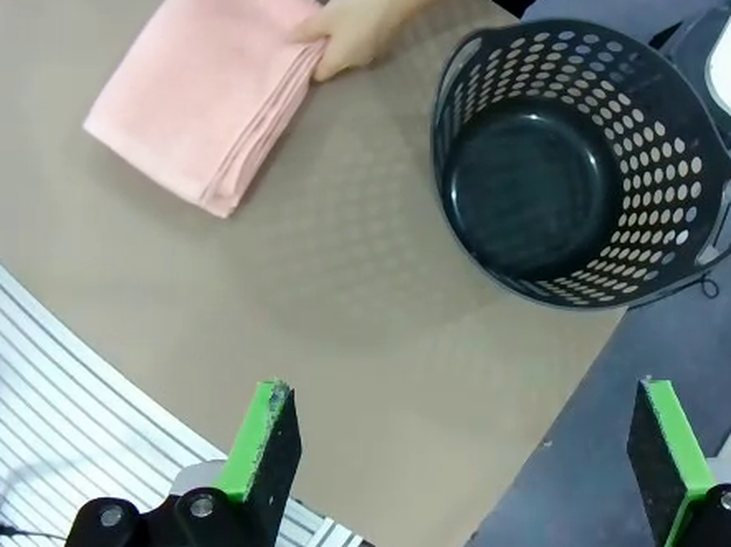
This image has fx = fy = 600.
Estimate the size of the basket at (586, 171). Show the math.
Physical size ~ 25.0 cm
Edges: (496, 30), (653, 294)
Size in the image = sqrt((653 - 496)**2 + (294 - 30)**2) = 307 px
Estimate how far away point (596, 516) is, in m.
1.577
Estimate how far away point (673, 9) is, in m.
1.675
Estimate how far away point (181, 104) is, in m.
0.578
